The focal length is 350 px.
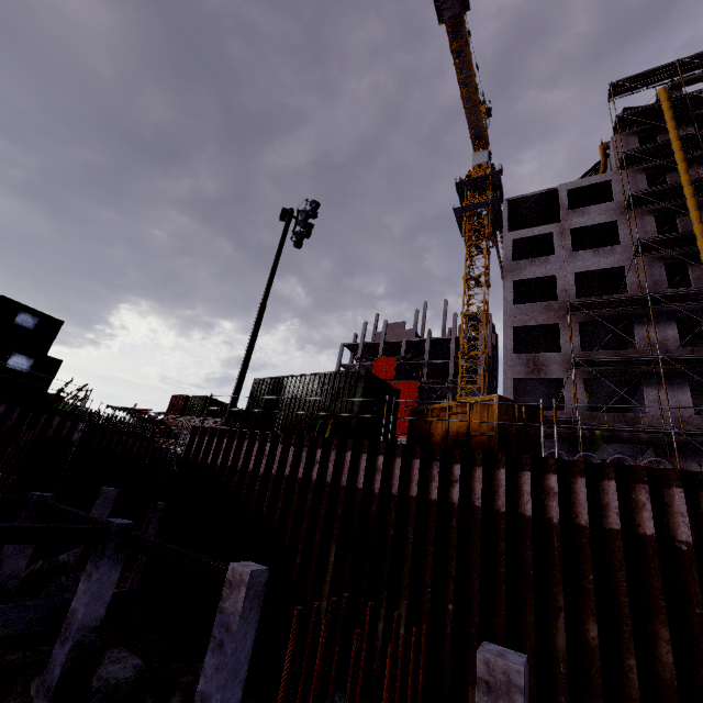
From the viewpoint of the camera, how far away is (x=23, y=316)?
1938 centimetres

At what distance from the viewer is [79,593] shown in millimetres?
9148

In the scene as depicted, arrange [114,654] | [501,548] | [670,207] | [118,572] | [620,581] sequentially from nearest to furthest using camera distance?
[620,581] < [501,548] < [114,654] < [118,572] < [670,207]

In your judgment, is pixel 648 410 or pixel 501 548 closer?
pixel 501 548

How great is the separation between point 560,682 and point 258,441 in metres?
9.13

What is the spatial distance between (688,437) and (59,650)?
25.4 m

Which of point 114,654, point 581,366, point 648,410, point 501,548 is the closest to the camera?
point 501,548

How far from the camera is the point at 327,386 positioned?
42.0 feet

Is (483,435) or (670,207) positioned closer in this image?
(483,435)

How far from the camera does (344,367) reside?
207 feet

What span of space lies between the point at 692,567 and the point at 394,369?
5393 cm

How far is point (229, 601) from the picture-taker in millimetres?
7090

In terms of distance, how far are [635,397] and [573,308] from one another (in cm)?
804

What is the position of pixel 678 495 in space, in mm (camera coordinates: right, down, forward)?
(5992, 2649, 6445)

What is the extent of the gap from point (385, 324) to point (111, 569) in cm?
5410

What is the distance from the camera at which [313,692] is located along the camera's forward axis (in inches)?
54.1

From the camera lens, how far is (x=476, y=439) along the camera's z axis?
31.8 feet

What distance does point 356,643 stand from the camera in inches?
54.1

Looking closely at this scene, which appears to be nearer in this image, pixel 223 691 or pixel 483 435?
pixel 223 691

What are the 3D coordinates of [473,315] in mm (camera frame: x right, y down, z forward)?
(14133, -4120, 40562)

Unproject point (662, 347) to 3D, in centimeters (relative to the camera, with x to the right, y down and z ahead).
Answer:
(1841, -23, 2078)

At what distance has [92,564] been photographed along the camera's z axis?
9375mm

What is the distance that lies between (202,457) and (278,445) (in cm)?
329
